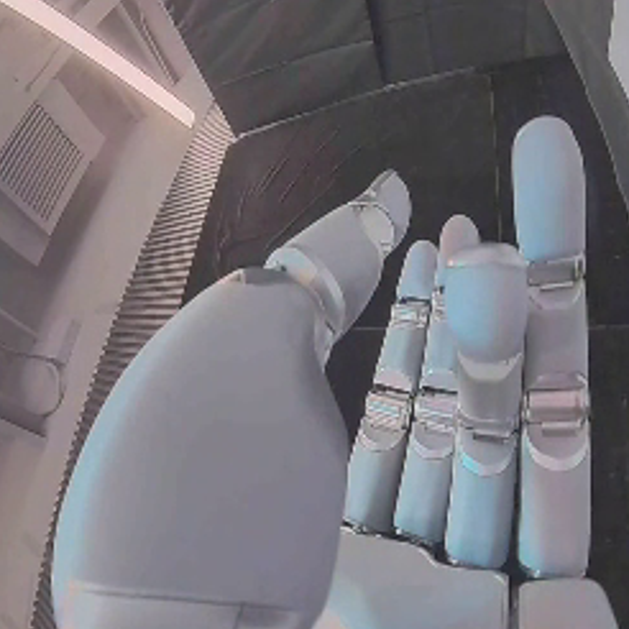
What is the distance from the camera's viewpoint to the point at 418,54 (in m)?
1.063

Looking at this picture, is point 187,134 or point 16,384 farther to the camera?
point 187,134

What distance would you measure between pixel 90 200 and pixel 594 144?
2429 millimetres

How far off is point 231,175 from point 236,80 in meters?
0.336

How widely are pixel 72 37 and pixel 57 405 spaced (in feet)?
4.326

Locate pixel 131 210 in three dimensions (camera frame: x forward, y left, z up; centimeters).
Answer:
(179.6, 104.0, 47.8)

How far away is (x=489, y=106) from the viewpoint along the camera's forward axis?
2.989 ft

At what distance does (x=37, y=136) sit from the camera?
152.0 cm

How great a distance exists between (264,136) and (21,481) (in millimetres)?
1660

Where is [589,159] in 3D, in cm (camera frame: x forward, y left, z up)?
(69.8, -70.7, 33.0)

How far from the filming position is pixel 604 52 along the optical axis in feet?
0.799

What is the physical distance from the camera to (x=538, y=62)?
89.0 centimetres

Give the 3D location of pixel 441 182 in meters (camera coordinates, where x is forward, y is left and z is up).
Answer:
(0.869, -0.337, 0.285)

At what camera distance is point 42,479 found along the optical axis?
1.174m

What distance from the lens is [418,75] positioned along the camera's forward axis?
111.7 centimetres

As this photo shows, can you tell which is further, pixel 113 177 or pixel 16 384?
pixel 113 177

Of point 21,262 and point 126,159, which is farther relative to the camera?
point 126,159

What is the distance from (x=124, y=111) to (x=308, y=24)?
5.456ft

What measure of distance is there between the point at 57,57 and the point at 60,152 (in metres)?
0.480

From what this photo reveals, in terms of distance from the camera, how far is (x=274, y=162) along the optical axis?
1291mm

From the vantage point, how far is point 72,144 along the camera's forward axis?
173.9 centimetres
